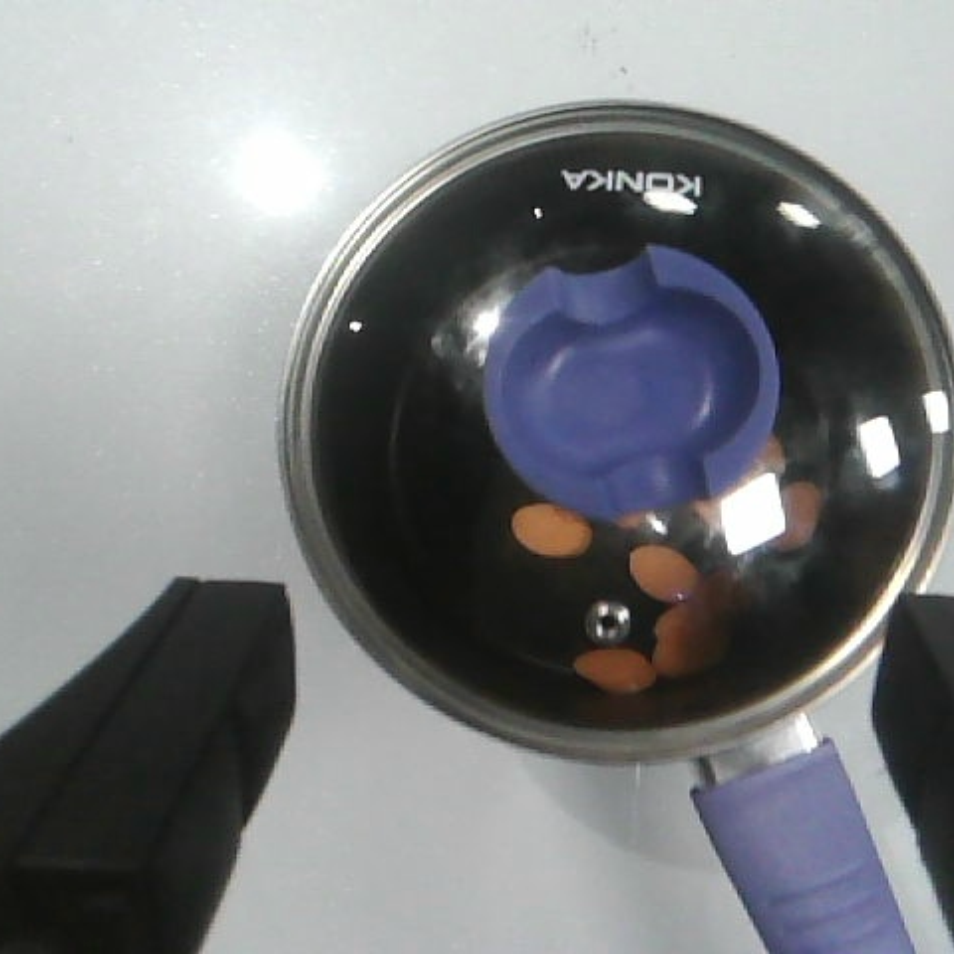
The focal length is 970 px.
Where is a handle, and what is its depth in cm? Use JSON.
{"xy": [786, 825], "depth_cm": 23.8}
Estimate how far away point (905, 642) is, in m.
0.10
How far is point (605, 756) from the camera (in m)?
0.24
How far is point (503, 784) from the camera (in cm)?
32.2
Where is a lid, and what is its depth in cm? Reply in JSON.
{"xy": [623, 432], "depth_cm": 20.3}
